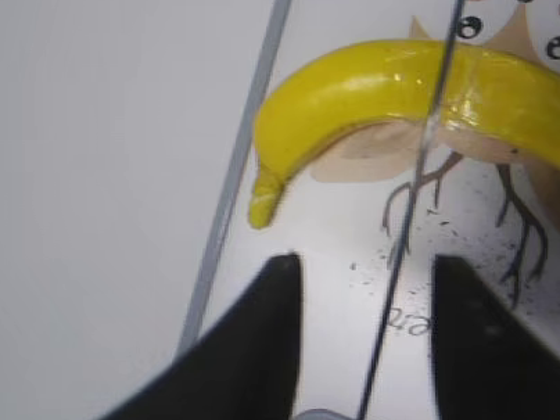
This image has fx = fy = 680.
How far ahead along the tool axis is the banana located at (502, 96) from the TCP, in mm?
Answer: 146 mm.
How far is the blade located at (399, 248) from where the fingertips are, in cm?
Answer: 17.2 cm.
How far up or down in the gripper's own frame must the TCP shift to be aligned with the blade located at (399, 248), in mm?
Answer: Down by 78 mm.
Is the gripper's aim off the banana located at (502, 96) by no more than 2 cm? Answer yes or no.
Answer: No.
